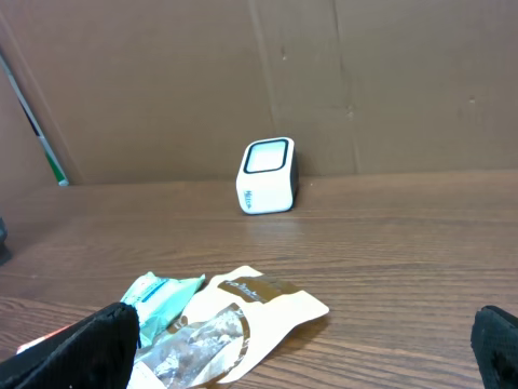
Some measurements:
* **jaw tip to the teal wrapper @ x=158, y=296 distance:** 326 mm.
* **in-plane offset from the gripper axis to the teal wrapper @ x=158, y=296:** Left by 160 mm and down by 182 mm.
